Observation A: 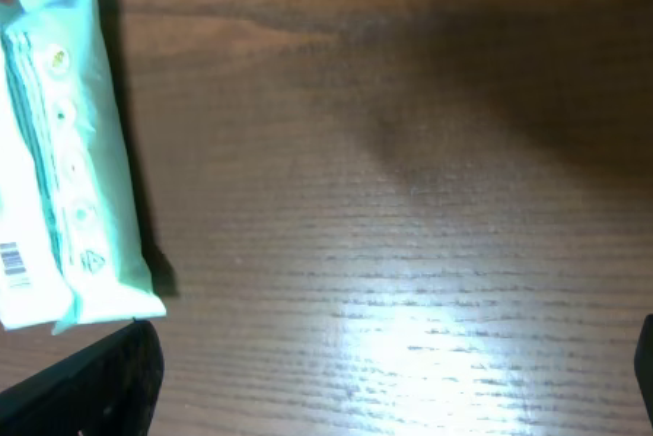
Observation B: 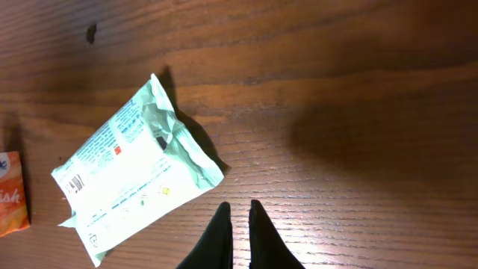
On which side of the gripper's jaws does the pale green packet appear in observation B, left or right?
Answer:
left
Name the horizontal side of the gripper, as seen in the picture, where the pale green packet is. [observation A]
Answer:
left
